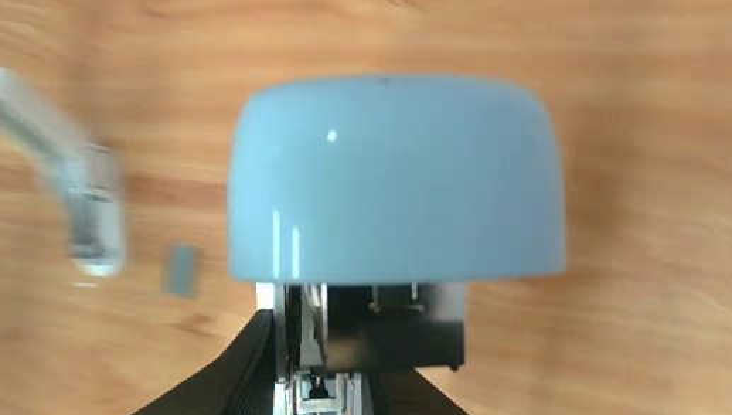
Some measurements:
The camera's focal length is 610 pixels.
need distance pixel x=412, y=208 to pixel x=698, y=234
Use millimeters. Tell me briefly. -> approx 166mm
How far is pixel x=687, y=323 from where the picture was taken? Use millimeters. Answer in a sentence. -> It's 213mm away.
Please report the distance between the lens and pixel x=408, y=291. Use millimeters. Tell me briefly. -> 96mm.
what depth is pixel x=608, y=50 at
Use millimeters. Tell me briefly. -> Looks like 225mm.
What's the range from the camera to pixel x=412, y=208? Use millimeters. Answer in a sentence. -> I'd say 87mm.
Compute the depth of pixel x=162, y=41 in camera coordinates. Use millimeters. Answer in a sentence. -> The depth is 304mm.
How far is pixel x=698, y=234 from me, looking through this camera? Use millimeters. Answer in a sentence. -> It's about 213mm away.
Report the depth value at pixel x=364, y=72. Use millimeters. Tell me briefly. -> Roughly 262mm.
